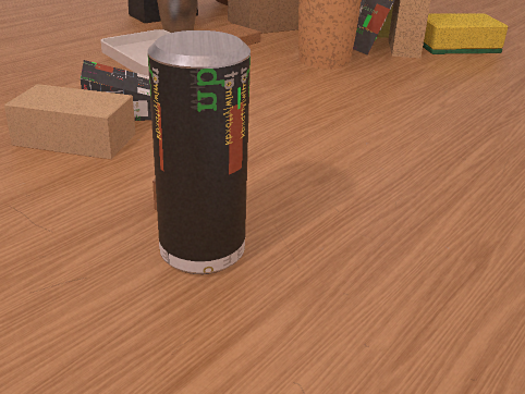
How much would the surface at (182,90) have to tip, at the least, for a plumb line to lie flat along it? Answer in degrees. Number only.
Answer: 0
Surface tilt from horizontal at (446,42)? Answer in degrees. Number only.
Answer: 88
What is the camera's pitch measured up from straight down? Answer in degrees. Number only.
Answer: 58
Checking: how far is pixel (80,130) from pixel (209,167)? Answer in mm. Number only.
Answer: 191
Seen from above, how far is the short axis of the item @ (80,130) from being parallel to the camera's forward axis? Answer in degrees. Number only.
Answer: 12
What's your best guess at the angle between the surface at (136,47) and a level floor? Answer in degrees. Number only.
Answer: 2
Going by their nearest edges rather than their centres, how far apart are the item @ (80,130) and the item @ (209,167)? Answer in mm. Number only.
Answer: 114
